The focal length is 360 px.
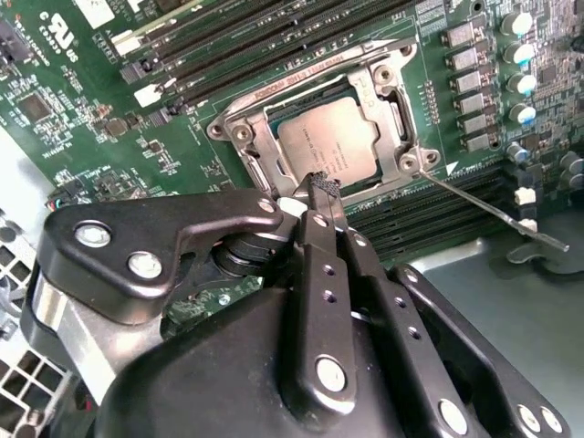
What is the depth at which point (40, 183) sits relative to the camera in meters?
0.21

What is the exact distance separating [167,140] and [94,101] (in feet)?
0.12

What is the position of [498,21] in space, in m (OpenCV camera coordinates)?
(0.089, -0.083, 0.152)

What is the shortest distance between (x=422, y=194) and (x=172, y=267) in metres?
0.15

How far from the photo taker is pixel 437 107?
6.75 inches

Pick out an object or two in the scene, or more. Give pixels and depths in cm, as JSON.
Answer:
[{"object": "motherboard", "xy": [83, 119], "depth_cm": 17.4}, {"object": "cpu", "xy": [328, 147], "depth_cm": 17.3}]

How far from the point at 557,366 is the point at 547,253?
0.211 ft

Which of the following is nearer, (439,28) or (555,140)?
(439,28)

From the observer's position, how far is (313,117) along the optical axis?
0.17 metres

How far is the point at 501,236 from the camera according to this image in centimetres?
21.2

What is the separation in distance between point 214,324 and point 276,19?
129mm

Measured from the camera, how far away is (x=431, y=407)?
65 mm

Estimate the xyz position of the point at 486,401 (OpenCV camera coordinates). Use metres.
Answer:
(0.047, 0.045, 0.087)

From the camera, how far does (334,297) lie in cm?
8.4

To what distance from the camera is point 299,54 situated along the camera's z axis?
6.14 inches

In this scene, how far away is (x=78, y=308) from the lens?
67 millimetres

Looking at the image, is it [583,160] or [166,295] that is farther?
[583,160]
